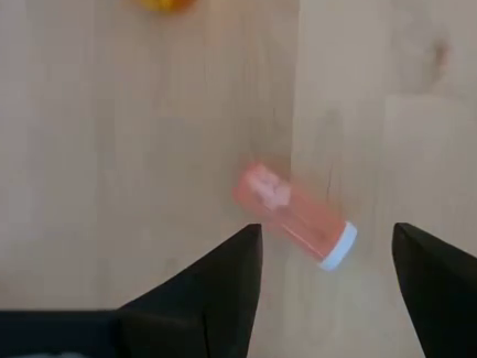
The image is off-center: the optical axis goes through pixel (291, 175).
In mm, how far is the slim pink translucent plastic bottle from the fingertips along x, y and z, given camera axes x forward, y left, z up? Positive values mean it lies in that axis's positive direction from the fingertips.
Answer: (76, 19, 5)
